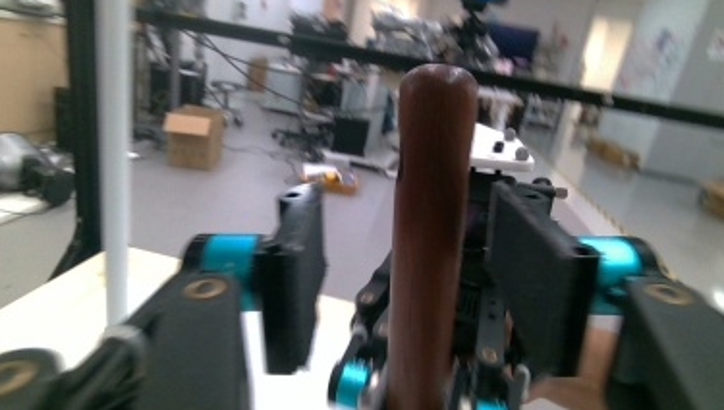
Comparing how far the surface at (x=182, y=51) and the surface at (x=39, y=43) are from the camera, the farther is the surface at (x=182, y=51).
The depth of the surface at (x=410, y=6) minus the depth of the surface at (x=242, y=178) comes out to 5.8 feet.
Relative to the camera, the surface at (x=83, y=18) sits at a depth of 3.6 feet.
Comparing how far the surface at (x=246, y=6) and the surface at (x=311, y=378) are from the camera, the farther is the surface at (x=246, y=6).
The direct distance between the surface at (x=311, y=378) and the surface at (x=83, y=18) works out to 3.7 feet.
